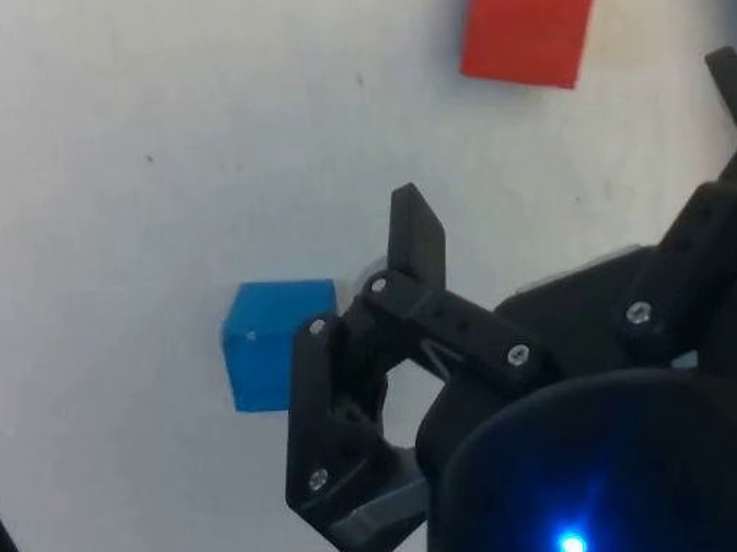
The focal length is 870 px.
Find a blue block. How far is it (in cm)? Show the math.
Pixel: (270, 310)
Edge pixels: (277, 281), (281, 409)
Apparent span = sqrt((281 - 277)^2 + (409 - 281)^2) = 128 px
Physical span ≈ 6.7 cm
Depth = focal length * physical span / apparent span = 870 * 6.7 / 128 = 45.5 cm
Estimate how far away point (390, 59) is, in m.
0.41
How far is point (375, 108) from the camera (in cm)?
42.3
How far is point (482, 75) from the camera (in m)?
0.36
